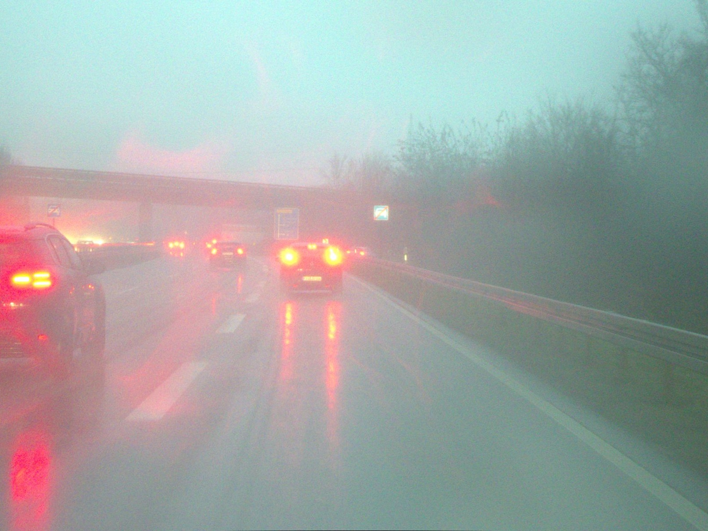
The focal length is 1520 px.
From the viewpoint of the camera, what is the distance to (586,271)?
5068 centimetres

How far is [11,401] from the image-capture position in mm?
14420

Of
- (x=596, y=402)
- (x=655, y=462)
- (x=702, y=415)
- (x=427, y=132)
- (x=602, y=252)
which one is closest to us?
(x=655, y=462)

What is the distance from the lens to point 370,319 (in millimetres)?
63716

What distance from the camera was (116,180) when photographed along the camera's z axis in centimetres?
6396

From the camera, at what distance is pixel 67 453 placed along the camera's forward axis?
14.5 m

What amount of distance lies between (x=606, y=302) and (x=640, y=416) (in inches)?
1466

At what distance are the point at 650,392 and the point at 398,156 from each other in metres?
49.6

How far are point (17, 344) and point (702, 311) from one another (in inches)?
1072

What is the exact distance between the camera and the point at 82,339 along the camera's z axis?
14.7 meters

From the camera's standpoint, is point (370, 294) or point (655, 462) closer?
point (655, 462)

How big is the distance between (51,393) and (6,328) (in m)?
0.75

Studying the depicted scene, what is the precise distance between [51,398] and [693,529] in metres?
8.02

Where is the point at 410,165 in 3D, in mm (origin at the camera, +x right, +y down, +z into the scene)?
(2366, -4173, 63671)

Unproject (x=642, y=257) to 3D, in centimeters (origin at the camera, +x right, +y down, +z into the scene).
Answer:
(966, -26, 5074)

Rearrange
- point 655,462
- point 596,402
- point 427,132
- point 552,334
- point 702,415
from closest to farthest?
point 655,462 < point 702,415 < point 596,402 < point 552,334 < point 427,132

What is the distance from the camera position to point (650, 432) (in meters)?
12.1

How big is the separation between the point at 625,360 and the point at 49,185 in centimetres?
4835

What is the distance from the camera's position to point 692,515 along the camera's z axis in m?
8.38

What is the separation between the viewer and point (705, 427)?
479 inches

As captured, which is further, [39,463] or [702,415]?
[39,463]

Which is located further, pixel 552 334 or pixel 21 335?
pixel 552 334

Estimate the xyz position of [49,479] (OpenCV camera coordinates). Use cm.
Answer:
(-292, 204, 1455)
